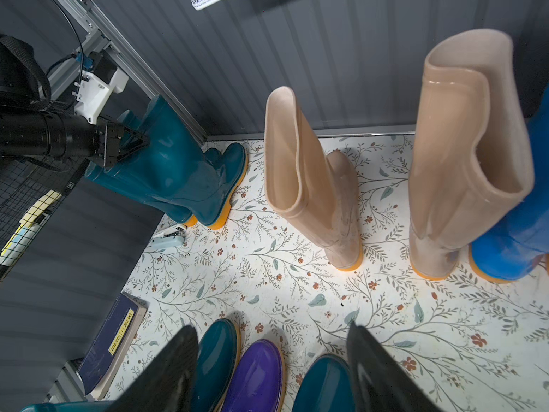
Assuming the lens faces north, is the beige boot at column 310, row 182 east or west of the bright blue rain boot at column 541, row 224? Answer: west
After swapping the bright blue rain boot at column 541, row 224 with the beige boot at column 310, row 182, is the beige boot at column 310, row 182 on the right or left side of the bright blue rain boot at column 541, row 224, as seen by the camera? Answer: right
